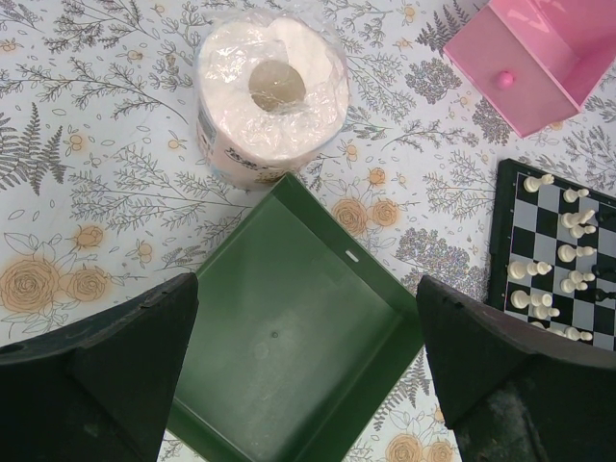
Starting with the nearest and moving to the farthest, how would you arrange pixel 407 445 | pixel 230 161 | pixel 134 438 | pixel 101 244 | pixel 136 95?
pixel 134 438, pixel 230 161, pixel 101 244, pixel 136 95, pixel 407 445

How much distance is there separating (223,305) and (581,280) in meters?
0.397

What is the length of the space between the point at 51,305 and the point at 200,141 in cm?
17.6

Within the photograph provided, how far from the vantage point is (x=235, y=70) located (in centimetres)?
24.5

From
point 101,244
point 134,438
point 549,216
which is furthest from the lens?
point 549,216

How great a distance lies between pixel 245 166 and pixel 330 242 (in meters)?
0.113

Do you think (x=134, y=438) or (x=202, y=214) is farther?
(x=202, y=214)

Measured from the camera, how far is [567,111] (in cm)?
39.8

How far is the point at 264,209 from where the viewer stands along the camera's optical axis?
1.148 feet

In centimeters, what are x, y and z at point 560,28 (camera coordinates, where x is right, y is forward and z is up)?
(33.1, 48.8, 27.1)

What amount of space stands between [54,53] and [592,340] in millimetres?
620

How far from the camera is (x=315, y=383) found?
0.344 meters

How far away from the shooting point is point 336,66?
27.1cm

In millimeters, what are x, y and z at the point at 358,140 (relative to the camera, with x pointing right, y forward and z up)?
(51, 393, 99)

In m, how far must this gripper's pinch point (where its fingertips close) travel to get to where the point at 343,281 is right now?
0.219

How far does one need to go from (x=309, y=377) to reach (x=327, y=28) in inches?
14.08

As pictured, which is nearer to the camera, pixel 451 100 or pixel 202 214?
pixel 202 214

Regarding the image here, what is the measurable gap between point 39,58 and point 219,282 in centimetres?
24.4

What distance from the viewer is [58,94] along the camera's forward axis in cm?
31.5

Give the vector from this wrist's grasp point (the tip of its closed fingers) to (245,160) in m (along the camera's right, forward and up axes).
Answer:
(-0.042, 0.112, 0.071)

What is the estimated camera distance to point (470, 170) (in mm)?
429

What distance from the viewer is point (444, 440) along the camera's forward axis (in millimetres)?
375

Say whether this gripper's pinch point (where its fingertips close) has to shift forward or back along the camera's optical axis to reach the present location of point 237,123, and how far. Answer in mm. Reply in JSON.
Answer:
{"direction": "forward", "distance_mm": 95}

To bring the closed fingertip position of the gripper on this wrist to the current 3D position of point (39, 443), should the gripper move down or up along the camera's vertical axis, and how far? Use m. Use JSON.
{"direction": "down", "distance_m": 0.018}

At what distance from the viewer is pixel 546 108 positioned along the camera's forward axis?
16.15 inches

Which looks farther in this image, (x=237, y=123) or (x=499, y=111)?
(x=499, y=111)

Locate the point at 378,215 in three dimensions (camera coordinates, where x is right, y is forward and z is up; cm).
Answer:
(7.1, 38.8, 2.0)
